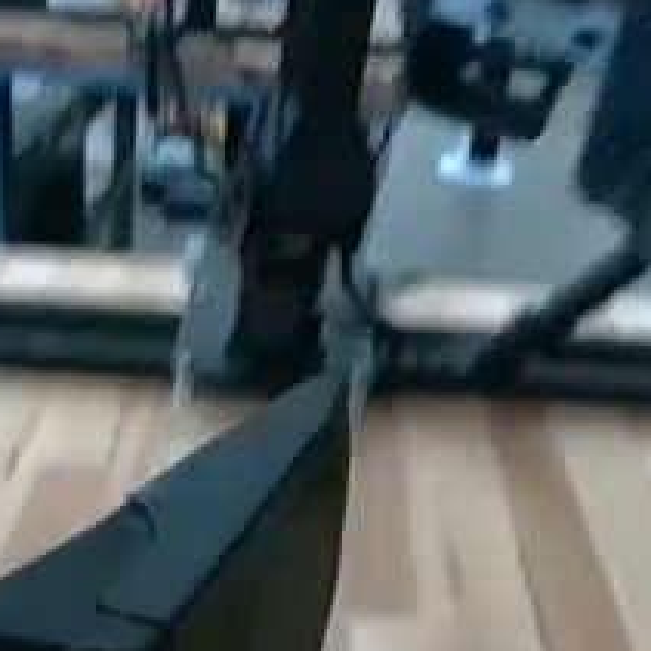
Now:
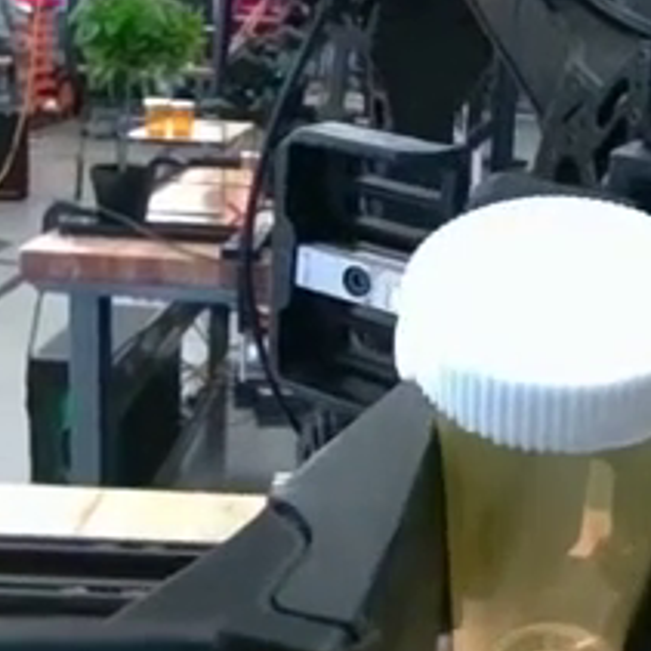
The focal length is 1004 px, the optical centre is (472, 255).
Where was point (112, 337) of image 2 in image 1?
[13, 130]
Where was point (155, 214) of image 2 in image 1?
[56, 0]
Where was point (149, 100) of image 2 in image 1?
out of view
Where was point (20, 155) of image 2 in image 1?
out of view
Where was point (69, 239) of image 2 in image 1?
out of view
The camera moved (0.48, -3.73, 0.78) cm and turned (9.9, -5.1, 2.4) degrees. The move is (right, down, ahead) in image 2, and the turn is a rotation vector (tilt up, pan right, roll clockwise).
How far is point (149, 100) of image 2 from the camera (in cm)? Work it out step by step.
Match in image 1: out of view, so can't triangulate
Estimated depth ≈ 185.0 cm
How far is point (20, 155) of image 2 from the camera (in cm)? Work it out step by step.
Match in image 1: out of view, so can't triangulate
Estimated depth ≈ 465.2 cm
